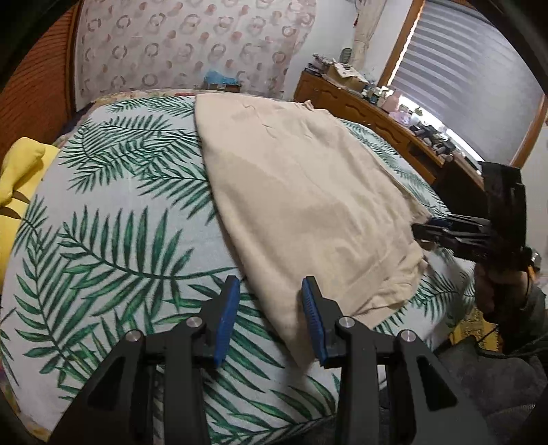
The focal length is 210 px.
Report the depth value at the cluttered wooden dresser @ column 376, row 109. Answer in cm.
127.4
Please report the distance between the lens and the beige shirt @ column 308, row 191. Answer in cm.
18.0
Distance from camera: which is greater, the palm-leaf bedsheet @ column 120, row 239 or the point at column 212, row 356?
palm-leaf bedsheet @ column 120, row 239
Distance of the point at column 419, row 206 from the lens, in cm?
23.6
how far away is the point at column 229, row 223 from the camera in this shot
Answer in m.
0.148
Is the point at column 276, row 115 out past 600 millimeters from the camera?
no
